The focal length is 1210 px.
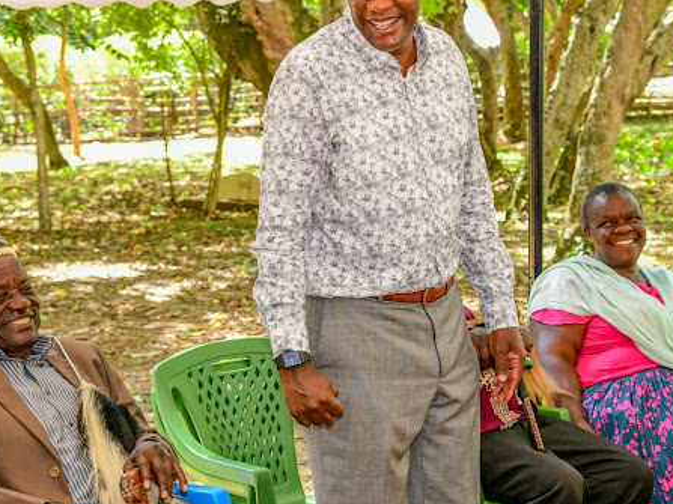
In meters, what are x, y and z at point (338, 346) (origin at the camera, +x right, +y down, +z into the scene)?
(0.00, 0.25, 3.15)

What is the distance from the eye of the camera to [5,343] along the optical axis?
3.27 metres

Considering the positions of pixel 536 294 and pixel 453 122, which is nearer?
pixel 453 122

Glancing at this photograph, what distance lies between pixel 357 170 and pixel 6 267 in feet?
3.33

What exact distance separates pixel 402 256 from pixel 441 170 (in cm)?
26

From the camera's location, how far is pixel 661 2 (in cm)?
1094

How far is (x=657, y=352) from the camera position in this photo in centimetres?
418

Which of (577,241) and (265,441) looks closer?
(265,441)

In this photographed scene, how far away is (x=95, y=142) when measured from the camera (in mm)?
27527

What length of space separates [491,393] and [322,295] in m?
0.77

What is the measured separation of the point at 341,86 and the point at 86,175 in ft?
56.5

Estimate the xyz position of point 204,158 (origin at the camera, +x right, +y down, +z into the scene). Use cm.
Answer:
(-238, -168, 2162)

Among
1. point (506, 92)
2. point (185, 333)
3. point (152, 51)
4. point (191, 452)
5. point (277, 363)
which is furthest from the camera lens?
point (506, 92)

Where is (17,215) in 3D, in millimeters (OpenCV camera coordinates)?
(-4080, -462, 15298)

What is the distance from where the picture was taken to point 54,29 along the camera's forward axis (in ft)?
46.3

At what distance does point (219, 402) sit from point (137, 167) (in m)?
17.0

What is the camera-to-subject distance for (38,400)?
10.8 ft

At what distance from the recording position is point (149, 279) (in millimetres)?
10984

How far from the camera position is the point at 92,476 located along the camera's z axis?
327 cm

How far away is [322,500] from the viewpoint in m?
3.26

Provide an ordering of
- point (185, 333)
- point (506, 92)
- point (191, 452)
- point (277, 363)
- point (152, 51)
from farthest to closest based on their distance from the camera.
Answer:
point (506, 92) > point (152, 51) > point (185, 333) > point (191, 452) > point (277, 363)

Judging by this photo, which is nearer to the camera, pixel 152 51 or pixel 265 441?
pixel 265 441

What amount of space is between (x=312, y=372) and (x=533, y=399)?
142 cm
